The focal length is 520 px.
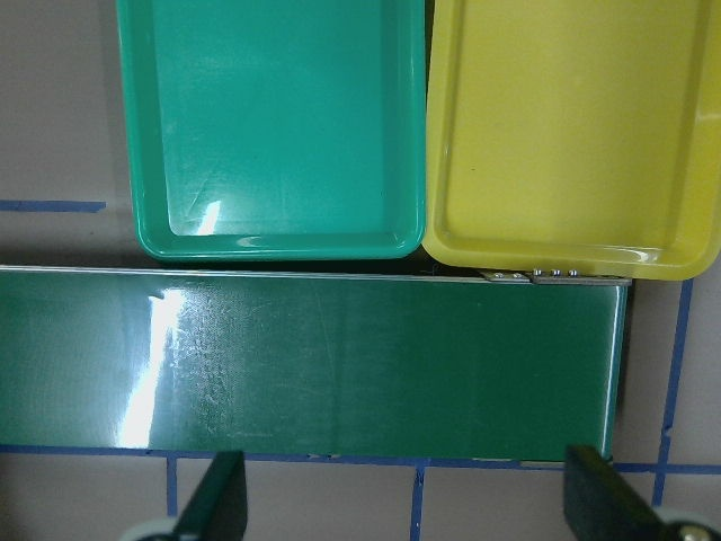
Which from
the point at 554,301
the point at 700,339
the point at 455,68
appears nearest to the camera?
the point at 554,301

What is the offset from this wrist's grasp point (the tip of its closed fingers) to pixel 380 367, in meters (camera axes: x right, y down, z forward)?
(0.003, 0.020, 0.268)

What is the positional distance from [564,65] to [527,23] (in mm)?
49

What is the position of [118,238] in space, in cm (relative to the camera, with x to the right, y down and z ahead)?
(-22.5, -3.2, 48.5)

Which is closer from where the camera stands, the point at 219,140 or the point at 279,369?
the point at 279,369

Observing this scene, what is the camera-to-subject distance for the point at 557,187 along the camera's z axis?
0.473 meters

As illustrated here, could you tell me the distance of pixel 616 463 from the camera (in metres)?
0.521

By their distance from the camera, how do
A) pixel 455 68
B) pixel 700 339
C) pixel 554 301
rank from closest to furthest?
pixel 554 301 < pixel 455 68 < pixel 700 339

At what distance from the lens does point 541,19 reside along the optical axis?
0.449 m

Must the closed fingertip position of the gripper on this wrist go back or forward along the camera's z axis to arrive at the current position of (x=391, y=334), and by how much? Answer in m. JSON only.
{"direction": "forward", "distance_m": 0.263}

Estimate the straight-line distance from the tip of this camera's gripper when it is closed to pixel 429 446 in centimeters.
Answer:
29.5

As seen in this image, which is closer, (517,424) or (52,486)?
(517,424)

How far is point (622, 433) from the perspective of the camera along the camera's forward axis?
51.4cm

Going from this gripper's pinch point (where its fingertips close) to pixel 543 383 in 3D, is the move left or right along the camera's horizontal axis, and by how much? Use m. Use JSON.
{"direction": "right", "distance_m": 0.137}

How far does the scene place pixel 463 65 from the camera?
0.455 metres

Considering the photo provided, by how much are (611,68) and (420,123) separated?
0.584 feet

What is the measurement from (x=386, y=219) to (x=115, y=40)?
0.285m

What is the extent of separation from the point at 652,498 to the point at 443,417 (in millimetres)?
269

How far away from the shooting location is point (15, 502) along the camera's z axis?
20.80 inches

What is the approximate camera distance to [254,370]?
43.0 centimetres

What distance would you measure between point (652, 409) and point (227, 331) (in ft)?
1.353

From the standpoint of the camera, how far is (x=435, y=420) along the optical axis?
435mm

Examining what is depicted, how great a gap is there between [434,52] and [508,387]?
28.1cm

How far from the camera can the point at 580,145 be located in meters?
0.467

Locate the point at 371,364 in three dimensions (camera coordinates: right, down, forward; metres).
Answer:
(0.008, 0.075, 0.428)

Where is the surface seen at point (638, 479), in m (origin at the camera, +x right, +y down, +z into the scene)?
(0.278, 0.208, 0.524)

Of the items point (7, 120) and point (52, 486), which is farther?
point (52, 486)
